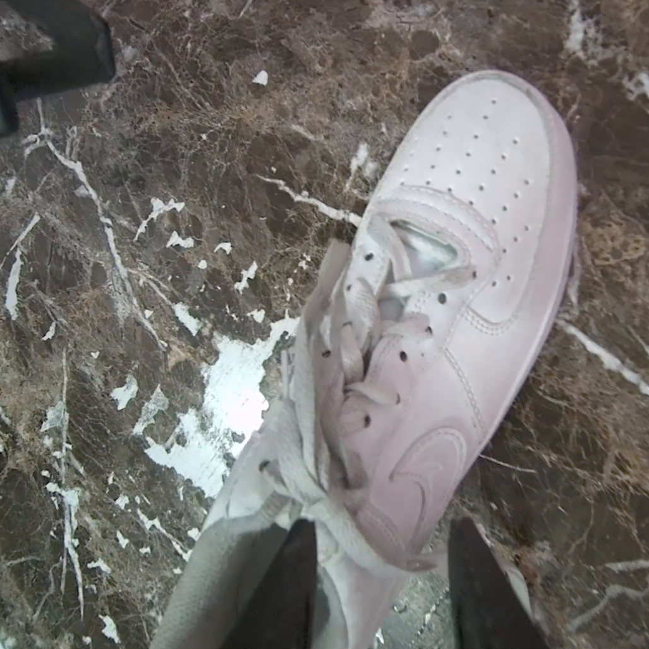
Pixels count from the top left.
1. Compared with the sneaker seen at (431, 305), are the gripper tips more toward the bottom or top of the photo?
bottom
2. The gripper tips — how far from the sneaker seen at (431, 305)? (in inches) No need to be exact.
3 inches
